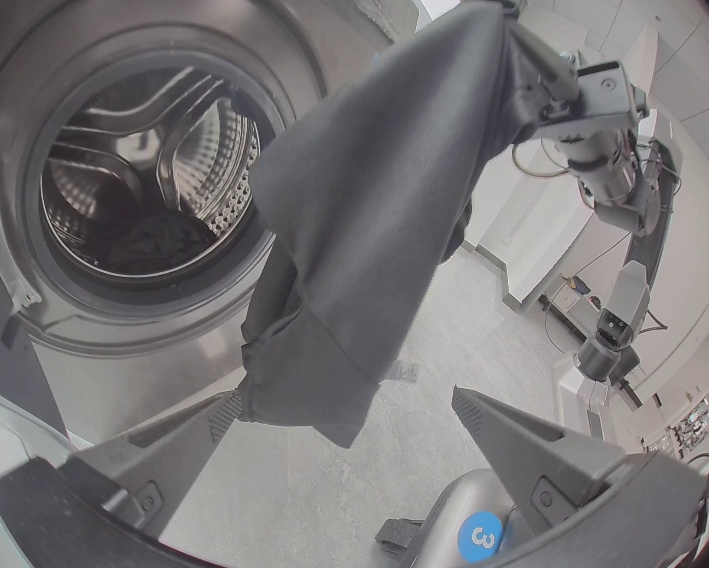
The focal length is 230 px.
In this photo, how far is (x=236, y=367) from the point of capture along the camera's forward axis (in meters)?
0.513

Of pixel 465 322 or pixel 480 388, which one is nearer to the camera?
pixel 480 388

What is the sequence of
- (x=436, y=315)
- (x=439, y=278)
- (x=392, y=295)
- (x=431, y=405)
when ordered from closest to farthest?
(x=392, y=295), (x=431, y=405), (x=436, y=315), (x=439, y=278)

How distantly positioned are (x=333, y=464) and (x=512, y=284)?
1.855 metres

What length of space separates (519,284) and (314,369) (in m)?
1.921

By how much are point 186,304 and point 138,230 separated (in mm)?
191

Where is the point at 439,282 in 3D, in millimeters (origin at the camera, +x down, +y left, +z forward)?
(-9, -551, 1415)

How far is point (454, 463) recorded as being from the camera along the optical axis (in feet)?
1.785

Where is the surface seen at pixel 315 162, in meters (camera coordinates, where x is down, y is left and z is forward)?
(-0.059, 0.018, 0.100)

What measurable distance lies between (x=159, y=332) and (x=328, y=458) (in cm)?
45.5

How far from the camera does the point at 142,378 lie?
265 millimetres

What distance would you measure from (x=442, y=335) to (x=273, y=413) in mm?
972

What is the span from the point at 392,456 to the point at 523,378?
93.1cm

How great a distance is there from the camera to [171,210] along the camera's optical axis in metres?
0.352

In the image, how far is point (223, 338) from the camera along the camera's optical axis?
39.3cm

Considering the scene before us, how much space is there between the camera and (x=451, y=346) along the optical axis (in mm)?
968

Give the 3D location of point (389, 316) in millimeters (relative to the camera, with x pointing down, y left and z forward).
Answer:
(18, -19, 122)

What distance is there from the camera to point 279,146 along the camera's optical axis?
0.332 feet

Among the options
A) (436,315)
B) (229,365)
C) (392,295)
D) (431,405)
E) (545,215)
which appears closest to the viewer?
(392,295)

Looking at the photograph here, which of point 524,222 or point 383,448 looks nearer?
point 383,448

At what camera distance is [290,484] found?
14.90 inches

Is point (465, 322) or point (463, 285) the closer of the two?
point (465, 322)

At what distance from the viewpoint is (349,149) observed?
0.096 m
